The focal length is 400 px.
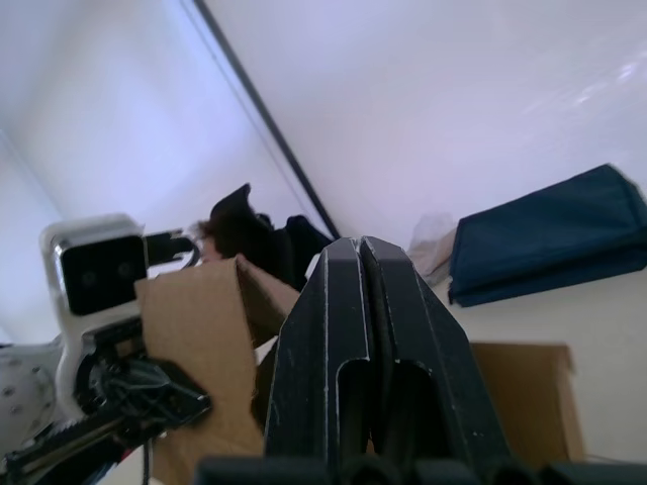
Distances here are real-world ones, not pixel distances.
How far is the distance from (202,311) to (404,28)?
851 millimetres

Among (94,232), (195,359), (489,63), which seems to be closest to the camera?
(195,359)

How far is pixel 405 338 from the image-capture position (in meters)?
0.062

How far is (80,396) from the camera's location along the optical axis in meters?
0.200

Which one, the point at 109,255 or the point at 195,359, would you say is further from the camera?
the point at 109,255

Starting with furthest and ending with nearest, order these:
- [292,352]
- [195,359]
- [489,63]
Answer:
1. [489,63]
2. [195,359]
3. [292,352]

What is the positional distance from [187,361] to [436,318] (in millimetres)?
117

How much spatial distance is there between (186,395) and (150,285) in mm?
50

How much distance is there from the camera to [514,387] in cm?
10.5

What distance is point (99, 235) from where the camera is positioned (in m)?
0.204

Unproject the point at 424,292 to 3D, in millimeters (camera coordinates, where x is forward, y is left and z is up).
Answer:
(73, -18, -10)

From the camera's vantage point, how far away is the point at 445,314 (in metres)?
0.069

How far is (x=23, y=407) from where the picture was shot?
220 mm

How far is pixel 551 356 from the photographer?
10.0cm

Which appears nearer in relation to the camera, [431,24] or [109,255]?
[109,255]

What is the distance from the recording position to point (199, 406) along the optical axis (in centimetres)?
14.4

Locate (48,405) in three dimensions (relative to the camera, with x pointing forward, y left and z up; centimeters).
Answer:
(22.6, 16.0, -9.6)

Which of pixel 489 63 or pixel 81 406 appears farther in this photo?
pixel 489 63

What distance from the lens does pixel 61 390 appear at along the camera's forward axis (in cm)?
19.8

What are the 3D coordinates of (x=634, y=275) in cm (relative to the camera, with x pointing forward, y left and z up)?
(45.4, -36.2, -4.1)
